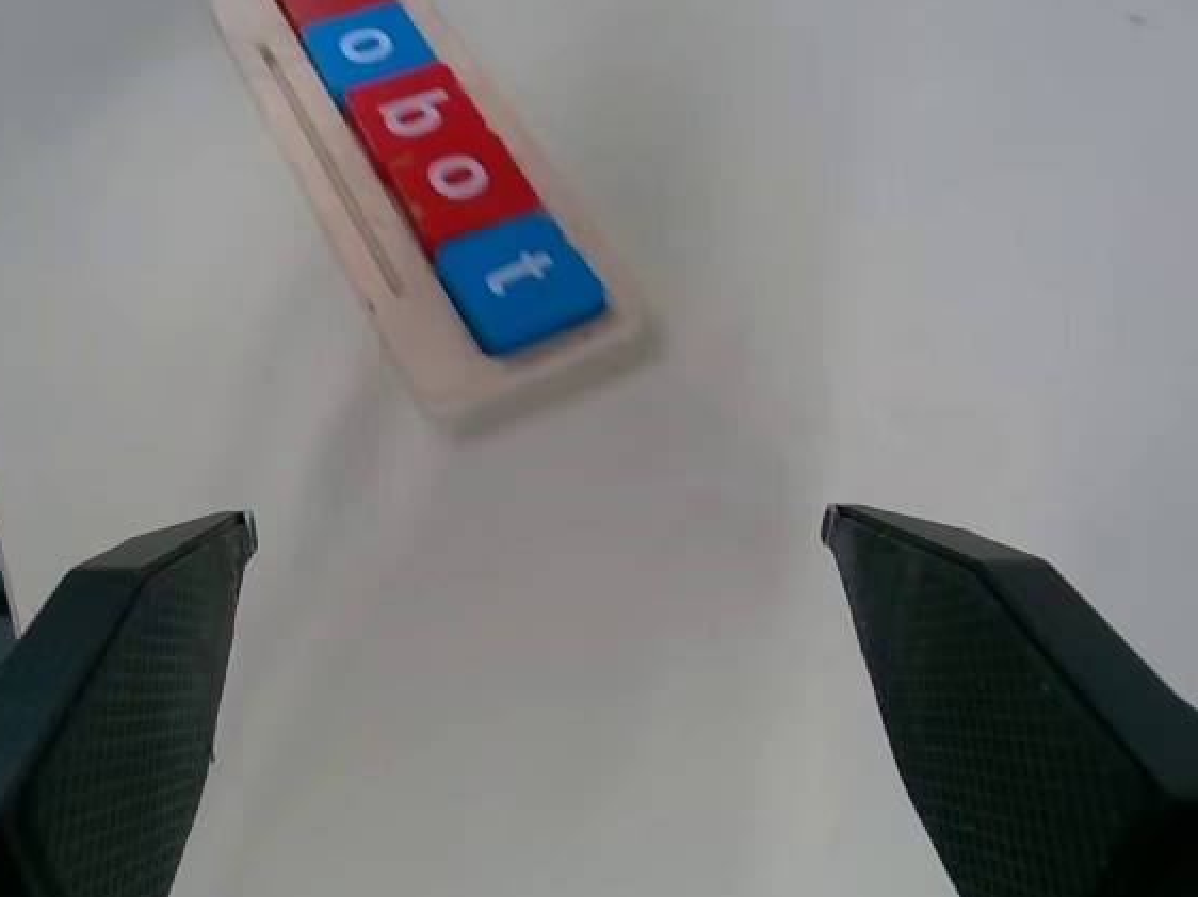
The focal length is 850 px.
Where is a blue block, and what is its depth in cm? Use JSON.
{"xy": [519, 282], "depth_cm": 21.8}
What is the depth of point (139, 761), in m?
0.069
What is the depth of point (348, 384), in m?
0.217
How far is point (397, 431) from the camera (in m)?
0.209
